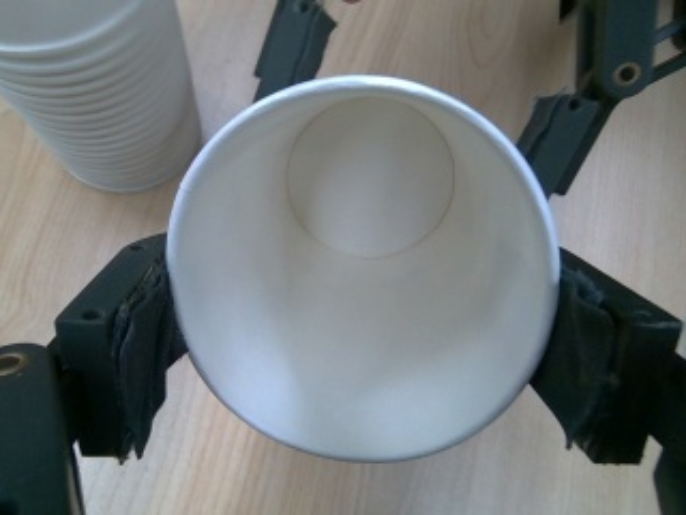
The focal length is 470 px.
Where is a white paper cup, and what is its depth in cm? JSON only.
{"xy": [365, 258], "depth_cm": 15.8}
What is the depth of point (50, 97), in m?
0.149
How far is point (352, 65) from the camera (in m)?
0.250
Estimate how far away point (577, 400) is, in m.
0.074
